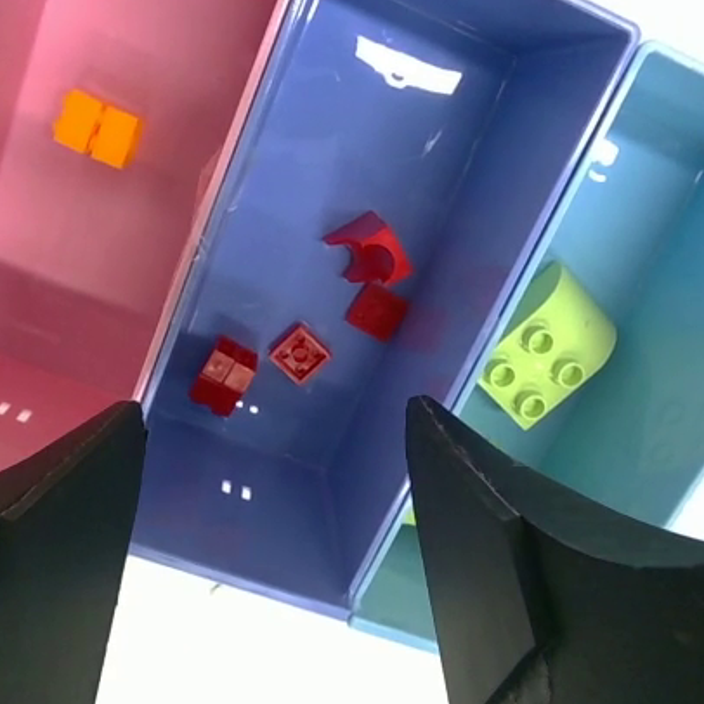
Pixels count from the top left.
Input: How far is the orange brick near x=118, y=129 laterally from where the fingertips are?
A) 47 mm left
B) 47 mm right
Output: A
Input: Is the red lego near x=300, y=354 within 50 mm of the gripper's line of approach?
A) No
B) Yes
Output: A
Input: Along the gripper's forward direction, how far do the fingertips have left to the orange brick near x=118, y=129?
A) 93 mm
B) 439 mm
C) 43 mm
D) 202 mm
Output: A
Input: From the jaws, how far left or right is the medium blue bin near x=439, y=85?
A) 50 mm right
B) 50 mm left
Output: A
Input: Measure the gap from the fingertips to the pink bin near x=23, y=267.
A) 257 mm
B) 124 mm
Output: B
